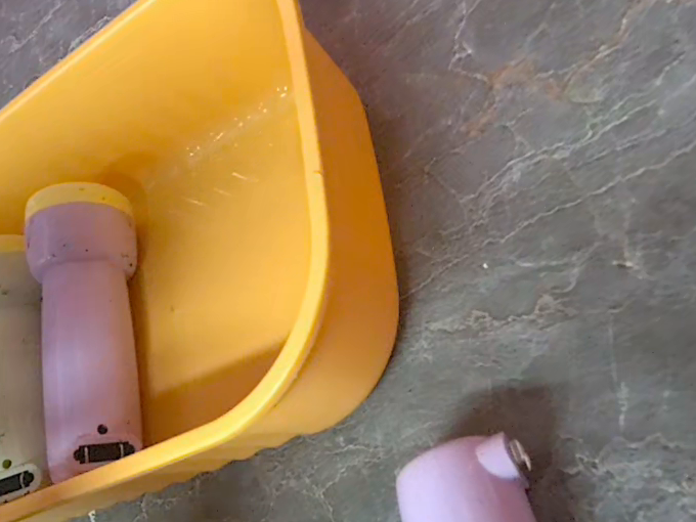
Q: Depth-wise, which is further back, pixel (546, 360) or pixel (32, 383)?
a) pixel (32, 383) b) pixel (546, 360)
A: a
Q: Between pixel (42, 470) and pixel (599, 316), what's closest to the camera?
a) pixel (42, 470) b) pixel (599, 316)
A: b
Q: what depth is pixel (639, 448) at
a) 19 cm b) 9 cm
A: a
